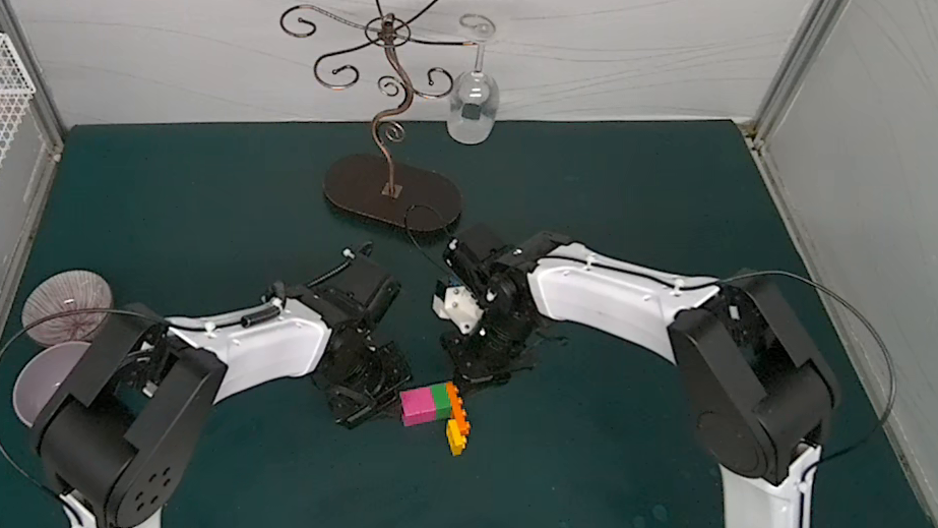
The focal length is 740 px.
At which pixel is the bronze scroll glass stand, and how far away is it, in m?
(375, 188), 1.129 m
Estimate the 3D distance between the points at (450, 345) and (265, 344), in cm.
31.6
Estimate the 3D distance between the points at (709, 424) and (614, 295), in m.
0.123
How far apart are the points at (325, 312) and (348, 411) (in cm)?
19.1
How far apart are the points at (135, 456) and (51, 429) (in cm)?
6.8
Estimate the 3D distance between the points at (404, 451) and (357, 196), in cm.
39.5
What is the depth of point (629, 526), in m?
0.841
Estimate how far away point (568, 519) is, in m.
0.842
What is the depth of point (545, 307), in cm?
70.5
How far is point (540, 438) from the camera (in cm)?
90.1
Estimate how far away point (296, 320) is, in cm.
66.4
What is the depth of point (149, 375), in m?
0.553
